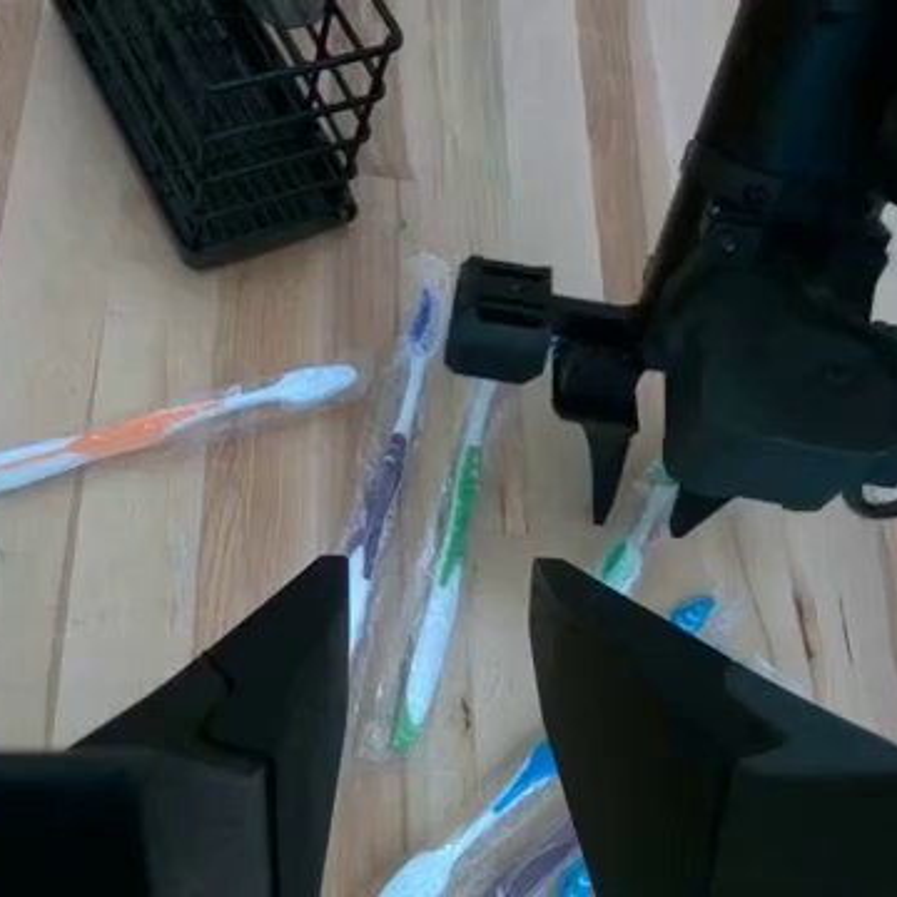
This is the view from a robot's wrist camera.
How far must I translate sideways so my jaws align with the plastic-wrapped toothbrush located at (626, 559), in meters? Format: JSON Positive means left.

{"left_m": -0.095}

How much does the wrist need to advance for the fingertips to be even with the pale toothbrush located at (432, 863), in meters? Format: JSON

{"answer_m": 0.110}

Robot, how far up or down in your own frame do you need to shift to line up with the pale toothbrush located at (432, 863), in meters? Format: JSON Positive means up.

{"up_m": -0.171}

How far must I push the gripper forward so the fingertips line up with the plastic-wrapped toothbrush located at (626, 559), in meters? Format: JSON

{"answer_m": 0.194}

